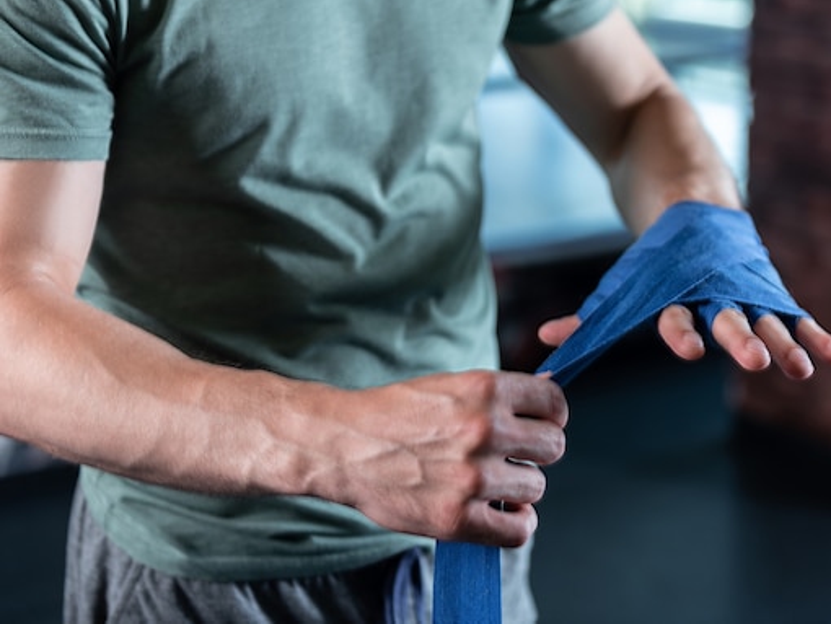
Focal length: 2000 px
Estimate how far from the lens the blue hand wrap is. 107.0 centimeters.
